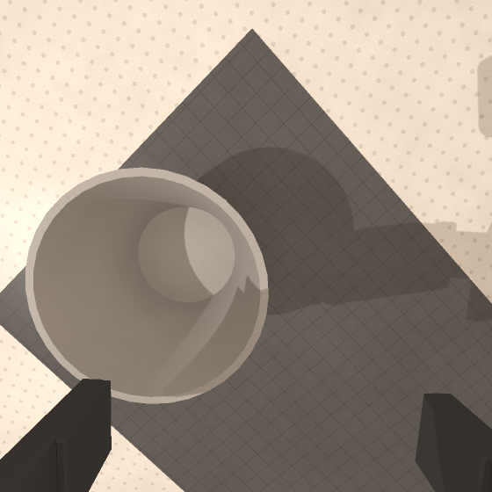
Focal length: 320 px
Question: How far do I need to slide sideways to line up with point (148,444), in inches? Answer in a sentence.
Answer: The left/right gap between the gripper fingers and point (148,444) measures 2.8 in to the left.

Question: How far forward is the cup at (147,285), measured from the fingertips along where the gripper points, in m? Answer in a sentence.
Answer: The along-axis distance from the fingertips to the cup at (147,285) works out to 0.092 m.

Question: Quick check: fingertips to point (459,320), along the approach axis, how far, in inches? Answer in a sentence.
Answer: The axial distance from the jaws to point (459,320) is 3.7 in.

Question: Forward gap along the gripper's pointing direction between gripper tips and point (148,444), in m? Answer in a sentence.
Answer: The forward offset of point (148,444) from the gripper's fingertips along the tool axis is 0.102 m.

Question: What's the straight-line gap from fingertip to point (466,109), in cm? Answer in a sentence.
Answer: The straight-line distance between the gripper tips and point (466,109) is 19.0 cm.

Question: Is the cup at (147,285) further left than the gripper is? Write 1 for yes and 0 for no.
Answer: 1

